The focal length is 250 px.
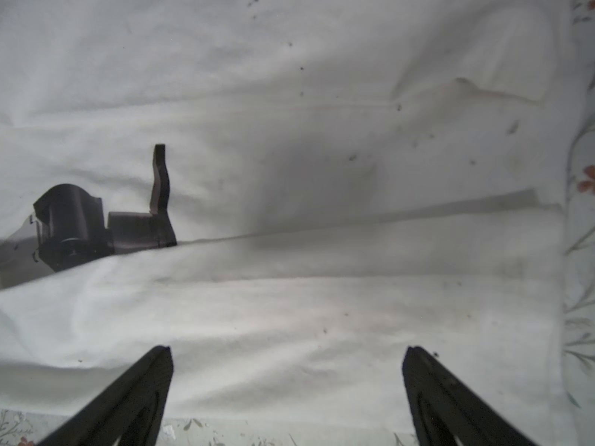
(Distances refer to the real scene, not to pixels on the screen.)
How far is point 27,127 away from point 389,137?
0.22m

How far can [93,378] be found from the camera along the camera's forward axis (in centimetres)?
15.8

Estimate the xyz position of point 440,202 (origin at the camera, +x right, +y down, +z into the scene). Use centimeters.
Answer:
(7.2, -1.0, 12.9)

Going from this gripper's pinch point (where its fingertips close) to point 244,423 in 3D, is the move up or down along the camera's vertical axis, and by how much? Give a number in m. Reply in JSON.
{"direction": "down", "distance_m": 0.064}

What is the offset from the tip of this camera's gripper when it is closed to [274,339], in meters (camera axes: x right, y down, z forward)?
(-0.009, 0.013, 0.047)

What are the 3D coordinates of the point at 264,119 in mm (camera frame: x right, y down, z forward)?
(-18, -53, 133)

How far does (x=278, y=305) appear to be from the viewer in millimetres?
140

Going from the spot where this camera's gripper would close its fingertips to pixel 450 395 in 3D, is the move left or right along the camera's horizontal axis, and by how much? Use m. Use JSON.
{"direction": "right", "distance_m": 0.048}

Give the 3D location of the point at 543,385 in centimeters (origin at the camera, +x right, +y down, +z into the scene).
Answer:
(12.3, 7.6, 13.1)

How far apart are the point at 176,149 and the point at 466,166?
0.506ft

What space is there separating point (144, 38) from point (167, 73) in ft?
0.08

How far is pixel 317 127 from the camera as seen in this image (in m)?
0.13

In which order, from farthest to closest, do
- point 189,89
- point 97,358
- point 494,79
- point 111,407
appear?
point 97,358 → point 189,89 → point 494,79 → point 111,407

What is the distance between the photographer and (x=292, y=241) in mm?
138

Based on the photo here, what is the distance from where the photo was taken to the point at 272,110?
13.2 centimetres

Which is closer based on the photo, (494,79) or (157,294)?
(494,79)

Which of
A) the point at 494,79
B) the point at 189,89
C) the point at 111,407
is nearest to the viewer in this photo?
the point at 111,407

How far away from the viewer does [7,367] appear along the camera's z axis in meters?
0.17

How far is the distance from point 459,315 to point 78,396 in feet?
0.75

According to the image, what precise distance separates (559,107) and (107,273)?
24.8cm

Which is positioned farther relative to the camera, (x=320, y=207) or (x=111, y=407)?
(x=320, y=207)

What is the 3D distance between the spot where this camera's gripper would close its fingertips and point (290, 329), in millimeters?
47

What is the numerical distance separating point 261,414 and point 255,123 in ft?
0.51

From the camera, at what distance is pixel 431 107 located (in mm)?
126

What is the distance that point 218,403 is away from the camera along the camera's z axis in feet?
0.50

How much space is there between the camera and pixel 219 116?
135mm

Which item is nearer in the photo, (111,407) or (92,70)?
(111,407)
